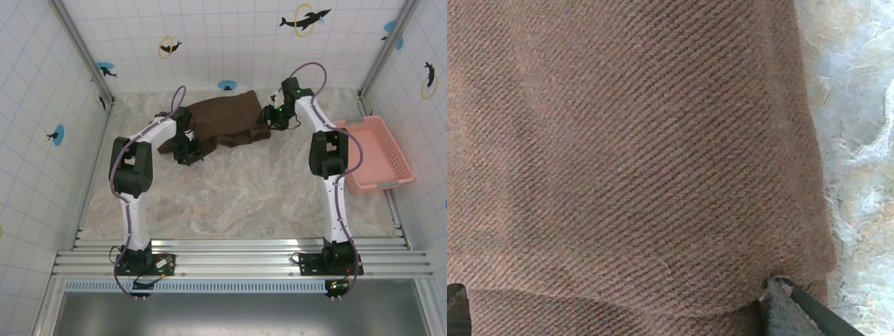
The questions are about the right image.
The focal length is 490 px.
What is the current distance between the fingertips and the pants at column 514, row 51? 64 millimeters
